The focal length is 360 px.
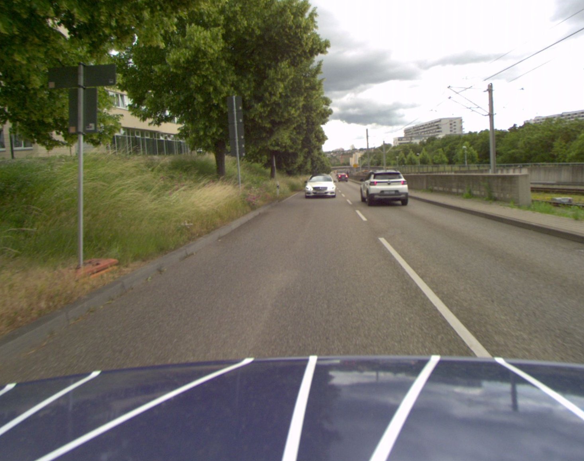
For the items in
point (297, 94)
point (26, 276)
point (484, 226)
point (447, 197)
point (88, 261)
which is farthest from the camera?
point (447, 197)

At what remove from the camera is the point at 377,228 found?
33.6 feet

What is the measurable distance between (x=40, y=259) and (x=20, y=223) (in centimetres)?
275

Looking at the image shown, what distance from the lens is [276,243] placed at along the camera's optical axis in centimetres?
876

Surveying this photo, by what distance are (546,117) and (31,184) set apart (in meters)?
89.6

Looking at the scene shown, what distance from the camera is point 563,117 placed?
68942 mm

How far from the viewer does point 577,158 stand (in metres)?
59.9

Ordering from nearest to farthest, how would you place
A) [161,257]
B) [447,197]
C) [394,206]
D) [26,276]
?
1. [26,276]
2. [161,257]
3. [394,206]
4. [447,197]

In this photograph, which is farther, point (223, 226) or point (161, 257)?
point (223, 226)

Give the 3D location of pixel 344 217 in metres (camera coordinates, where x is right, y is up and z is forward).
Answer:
(1.91, 0.48, 12.93)

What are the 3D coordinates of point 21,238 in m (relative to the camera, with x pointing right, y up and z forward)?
(-5.36, -0.10, 7.68)

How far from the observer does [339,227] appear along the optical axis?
10728mm

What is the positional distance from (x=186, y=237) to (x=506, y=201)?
36.6 feet

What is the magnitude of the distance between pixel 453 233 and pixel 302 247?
13.2 ft

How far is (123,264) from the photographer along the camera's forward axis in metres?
6.14

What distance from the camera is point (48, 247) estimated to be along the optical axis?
657 centimetres

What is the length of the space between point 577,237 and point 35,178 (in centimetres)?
1246

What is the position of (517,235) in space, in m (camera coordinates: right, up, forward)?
(5.51, -0.12, 8.61)

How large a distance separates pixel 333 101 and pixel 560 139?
5384 cm

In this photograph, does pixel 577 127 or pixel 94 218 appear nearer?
pixel 94 218

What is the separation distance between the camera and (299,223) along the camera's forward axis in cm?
1185

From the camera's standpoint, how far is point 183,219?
842cm

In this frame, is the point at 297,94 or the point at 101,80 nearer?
the point at 101,80
